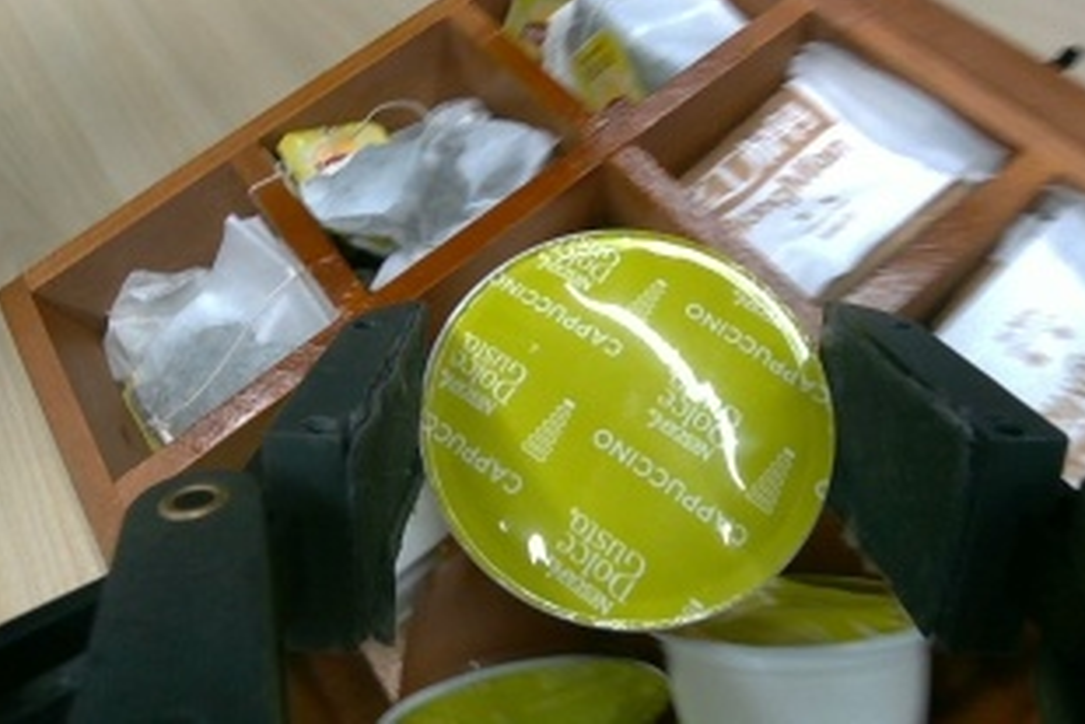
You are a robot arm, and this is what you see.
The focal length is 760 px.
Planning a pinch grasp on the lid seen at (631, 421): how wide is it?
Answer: To fit around the lid seen at (631, 421), the fingers should spread 4.6cm.
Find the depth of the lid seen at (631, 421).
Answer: The range from the camera to the lid seen at (631, 421) is 8.5cm.
